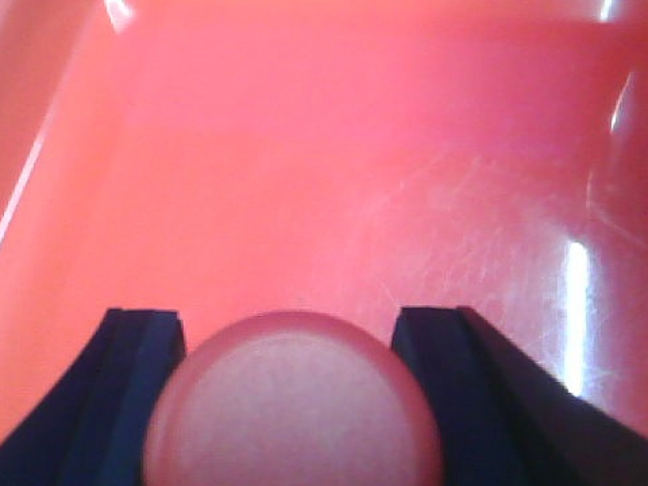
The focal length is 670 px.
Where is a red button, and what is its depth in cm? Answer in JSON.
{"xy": [292, 423], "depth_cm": 7.9}
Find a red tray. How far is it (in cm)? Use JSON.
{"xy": [228, 100], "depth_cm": 22.5}
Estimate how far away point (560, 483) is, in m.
0.071
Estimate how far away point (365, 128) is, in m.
0.209
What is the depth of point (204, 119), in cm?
22.3
